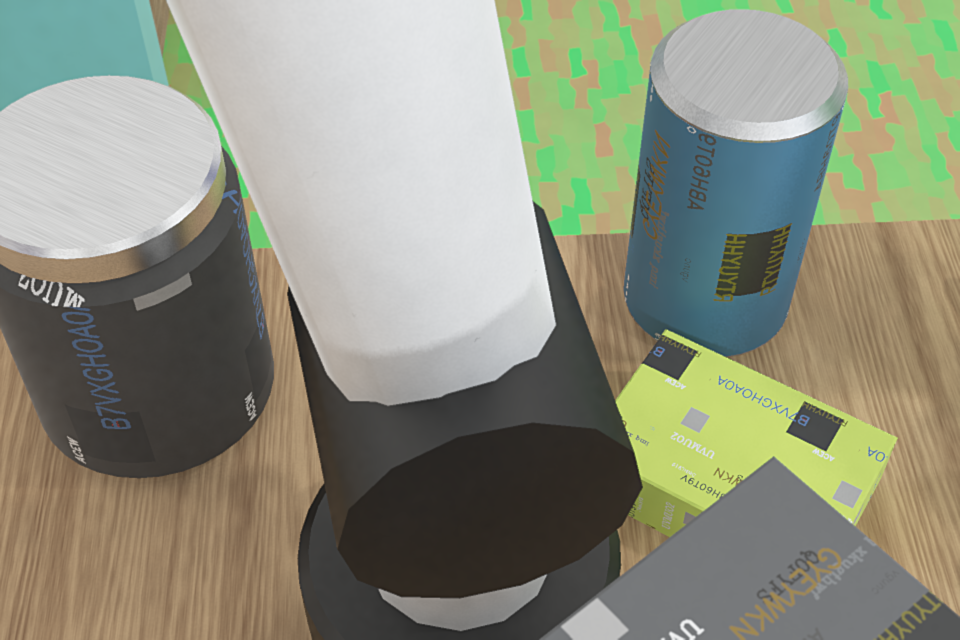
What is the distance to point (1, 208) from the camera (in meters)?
0.42

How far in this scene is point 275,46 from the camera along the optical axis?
0.788 feet

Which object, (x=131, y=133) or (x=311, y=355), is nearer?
(x=311, y=355)

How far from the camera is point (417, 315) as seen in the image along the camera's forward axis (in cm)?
30.1

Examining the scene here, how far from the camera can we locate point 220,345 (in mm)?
461

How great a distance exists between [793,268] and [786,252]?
0.054 ft

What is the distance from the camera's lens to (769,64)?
45.8cm

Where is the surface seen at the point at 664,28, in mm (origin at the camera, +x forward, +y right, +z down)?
(2143, 288, -456)

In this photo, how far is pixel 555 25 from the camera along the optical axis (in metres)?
2.15

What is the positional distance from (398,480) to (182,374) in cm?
15.3

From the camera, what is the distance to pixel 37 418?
0.52 m

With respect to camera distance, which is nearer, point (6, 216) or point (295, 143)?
point (295, 143)

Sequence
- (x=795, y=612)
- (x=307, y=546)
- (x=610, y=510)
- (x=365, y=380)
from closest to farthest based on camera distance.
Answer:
(x=795, y=612) < (x=365, y=380) < (x=610, y=510) < (x=307, y=546)

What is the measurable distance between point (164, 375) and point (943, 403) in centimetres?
28.8

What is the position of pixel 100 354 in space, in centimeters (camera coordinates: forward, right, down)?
(43.6, -12.1, 1.1)

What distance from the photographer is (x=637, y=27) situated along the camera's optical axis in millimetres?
2144

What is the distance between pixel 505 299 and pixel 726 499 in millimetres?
91
